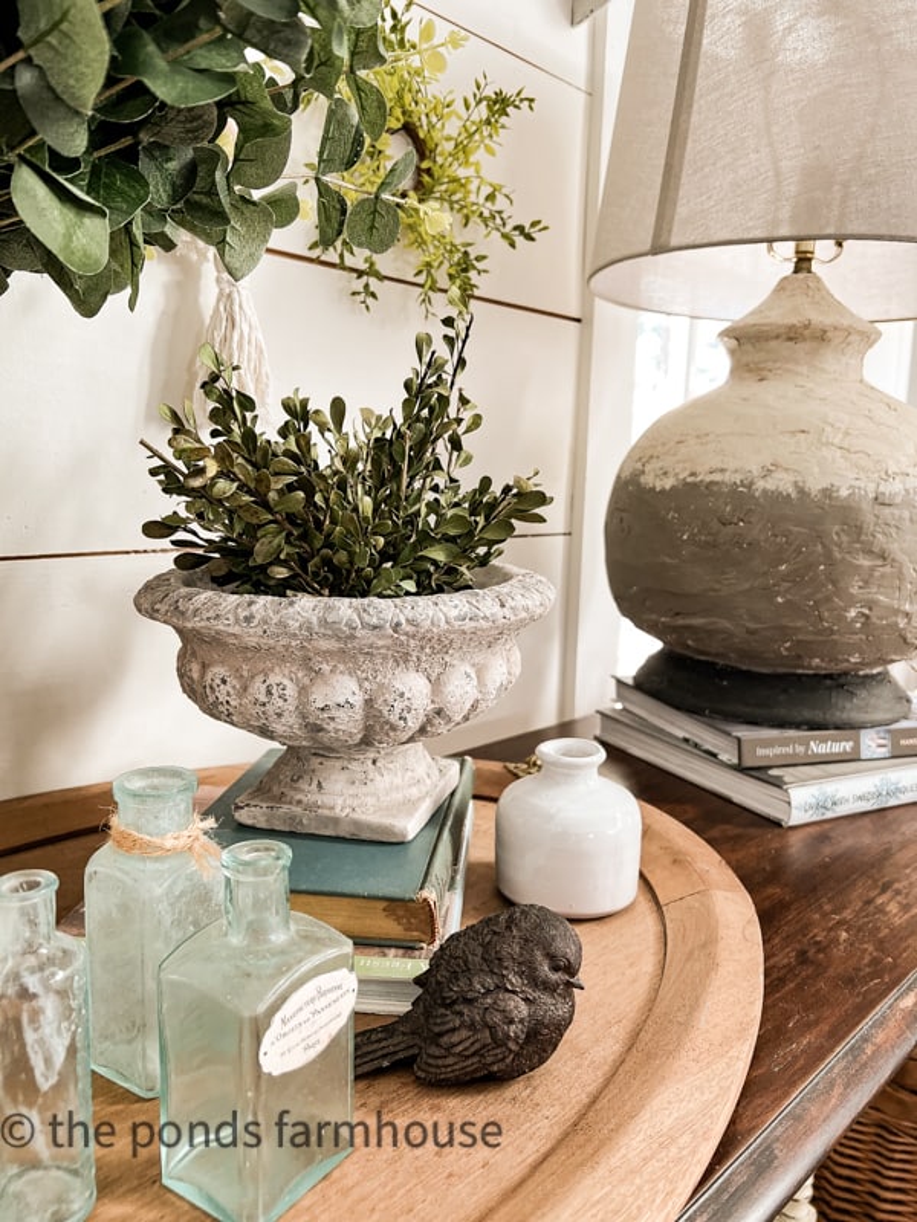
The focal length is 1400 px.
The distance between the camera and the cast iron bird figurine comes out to 67.7 cm.
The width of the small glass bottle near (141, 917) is 6.2 cm.
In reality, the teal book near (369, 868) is 13.2 cm wide.
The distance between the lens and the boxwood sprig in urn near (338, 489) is 80.9 cm.
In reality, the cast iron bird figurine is 7.5 cm wide.
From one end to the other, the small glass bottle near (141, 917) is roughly 15.2 cm.
